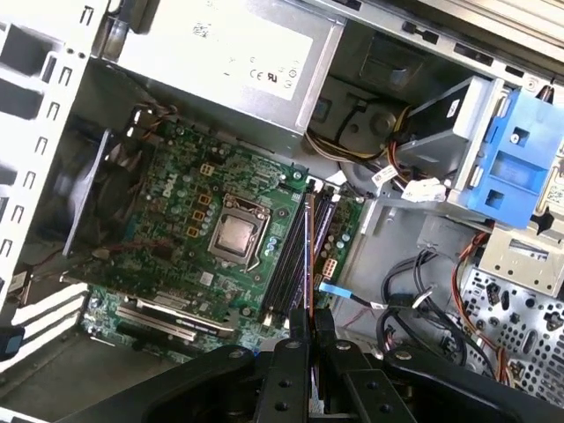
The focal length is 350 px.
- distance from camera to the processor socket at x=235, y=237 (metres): 0.370
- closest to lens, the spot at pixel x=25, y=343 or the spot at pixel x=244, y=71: spot at pixel x=244, y=71
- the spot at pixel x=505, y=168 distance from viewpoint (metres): 0.228
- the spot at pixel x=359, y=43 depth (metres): 0.256
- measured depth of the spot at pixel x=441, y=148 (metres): 0.274
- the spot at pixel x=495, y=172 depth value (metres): 0.228
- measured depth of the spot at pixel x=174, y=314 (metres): 0.308
